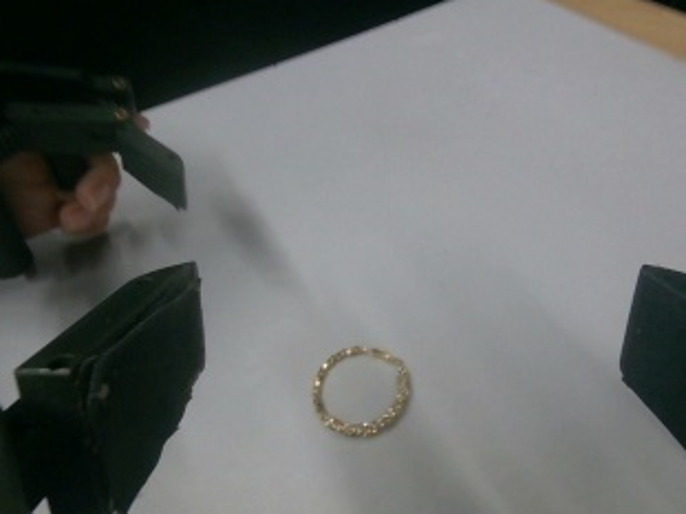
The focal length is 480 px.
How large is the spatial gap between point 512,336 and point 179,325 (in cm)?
17.9

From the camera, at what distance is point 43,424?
0.061 metres

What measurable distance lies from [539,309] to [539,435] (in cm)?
6.2

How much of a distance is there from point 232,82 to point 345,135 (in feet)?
0.450

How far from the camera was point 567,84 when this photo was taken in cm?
34.1

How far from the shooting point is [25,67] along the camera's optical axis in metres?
0.214

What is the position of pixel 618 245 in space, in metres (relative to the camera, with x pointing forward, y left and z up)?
(0.244, -0.144, 0.006)

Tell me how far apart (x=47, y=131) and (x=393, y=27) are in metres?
0.327

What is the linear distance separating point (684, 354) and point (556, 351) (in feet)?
0.477

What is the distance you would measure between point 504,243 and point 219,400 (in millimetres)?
166

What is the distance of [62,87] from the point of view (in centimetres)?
21.6

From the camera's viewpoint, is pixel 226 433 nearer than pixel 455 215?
Yes

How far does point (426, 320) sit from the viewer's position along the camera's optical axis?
0.766ft

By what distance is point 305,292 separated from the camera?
0.257m

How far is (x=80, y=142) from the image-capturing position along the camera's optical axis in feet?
0.701

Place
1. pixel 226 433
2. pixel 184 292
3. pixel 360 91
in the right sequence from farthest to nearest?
pixel 360 91 → pixel 226 433 → pixel 184 292

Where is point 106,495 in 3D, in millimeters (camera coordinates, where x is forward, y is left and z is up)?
(64, 31, -32)

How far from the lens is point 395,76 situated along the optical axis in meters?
0.383

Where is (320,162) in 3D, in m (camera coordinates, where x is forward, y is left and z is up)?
(0.327, 0.015, 0.064)

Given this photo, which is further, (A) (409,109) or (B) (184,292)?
(A) (409,109)

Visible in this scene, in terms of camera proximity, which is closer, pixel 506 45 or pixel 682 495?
pixel 682 495

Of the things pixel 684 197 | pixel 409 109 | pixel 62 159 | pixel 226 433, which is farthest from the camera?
pixel 409 109

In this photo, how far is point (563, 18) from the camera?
1.326 ft
